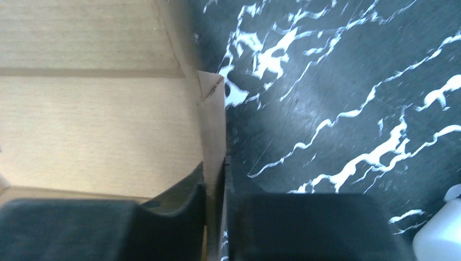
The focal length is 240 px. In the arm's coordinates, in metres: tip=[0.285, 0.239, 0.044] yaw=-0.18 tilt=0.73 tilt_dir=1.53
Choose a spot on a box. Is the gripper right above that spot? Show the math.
Box: pixel (111, 107)
Spot straight below the gripper: (224, 150)
Gap right in the image ~ -0.086 m
Gap up in the image ~ 0.033 m
Image right, in the arm's axes = (cos(yaw), sin(yaw)) = (cos(-0.18), sin(-0.18)) = (0.984, -0.179)
Image up, in the arm's axes = (-sin(yaw), cos(yaw)) = (0.179, 0.984)
Move = gap right * image right + gap up * image up = -0.086 * (0.984, -0.179) + 0.033 * (0.179, 0.984) = (-0.079, 0.048) m
Target = tip + move = (0.285, 0.239) + (-0.079, 0.048) = (0.206, 0.287) m
Distance to move = sqrt((-0.079)**2 + 0.048**2) = 0.092 m
Lined up (within 0.02 m)? 0.092 >= 0.02, so no
